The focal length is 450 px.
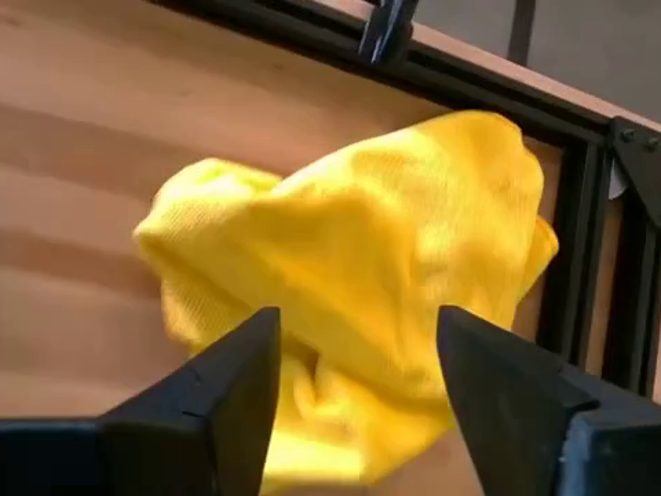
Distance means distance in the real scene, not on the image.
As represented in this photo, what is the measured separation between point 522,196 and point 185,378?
0.231 meters

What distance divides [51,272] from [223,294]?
8.0 cm

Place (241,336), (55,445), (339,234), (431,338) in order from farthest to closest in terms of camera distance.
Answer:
(431,338) > (339,234) > (241,336) > (55,445)

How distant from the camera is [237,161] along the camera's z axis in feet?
0.755

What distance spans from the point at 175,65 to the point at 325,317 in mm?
147

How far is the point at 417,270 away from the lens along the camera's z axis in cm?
22.6

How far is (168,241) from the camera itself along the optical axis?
0.186 metres

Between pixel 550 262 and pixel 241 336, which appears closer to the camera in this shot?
pixel 241 336

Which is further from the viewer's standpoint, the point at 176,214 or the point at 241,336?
the point at 176,214

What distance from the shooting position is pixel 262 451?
0.282 ft

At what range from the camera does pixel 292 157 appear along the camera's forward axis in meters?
0.239

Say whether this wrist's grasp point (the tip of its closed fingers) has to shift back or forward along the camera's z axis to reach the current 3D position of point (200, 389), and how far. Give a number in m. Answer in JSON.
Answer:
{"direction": "back", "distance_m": 0.045}

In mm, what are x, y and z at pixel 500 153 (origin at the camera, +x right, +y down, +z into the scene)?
(95, -53, 250)

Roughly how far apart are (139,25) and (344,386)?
20.4cm

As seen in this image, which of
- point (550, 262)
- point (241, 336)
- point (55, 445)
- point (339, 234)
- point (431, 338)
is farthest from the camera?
point (550, 262)

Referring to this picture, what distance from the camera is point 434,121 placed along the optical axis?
9.59 inches

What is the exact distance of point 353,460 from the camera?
8.08 inches

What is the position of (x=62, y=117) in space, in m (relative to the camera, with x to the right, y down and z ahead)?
(-0.126, -0.061, 0.206)

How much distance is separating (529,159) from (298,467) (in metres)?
0.207

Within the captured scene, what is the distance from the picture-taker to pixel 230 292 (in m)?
0.198

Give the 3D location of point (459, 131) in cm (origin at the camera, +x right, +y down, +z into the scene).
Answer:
(7.0, -6.3, 24.4)

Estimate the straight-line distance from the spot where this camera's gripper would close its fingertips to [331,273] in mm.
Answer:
95

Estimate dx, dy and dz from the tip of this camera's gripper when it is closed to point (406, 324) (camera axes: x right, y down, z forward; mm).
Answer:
(29, 19, 111)

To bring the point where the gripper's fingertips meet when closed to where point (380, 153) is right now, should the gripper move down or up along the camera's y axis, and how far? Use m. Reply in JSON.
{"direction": "up", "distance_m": 0.066}

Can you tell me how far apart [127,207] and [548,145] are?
255 mm

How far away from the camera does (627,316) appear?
0.285m

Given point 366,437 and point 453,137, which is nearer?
point 366,437
